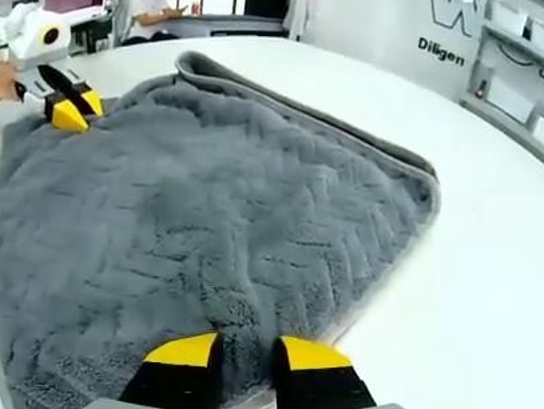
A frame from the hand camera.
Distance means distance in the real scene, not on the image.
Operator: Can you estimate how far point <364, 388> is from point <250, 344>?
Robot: 5.5 cm
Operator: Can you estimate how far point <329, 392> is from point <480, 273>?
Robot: 19.1 cm
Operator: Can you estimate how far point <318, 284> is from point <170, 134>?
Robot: 18.3 cm
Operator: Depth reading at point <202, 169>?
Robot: 19.4 cm
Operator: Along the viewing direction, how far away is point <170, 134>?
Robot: 23.6 cm
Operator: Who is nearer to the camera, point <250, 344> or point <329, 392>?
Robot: point <329, 392>
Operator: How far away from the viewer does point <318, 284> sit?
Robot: 13.7 cm
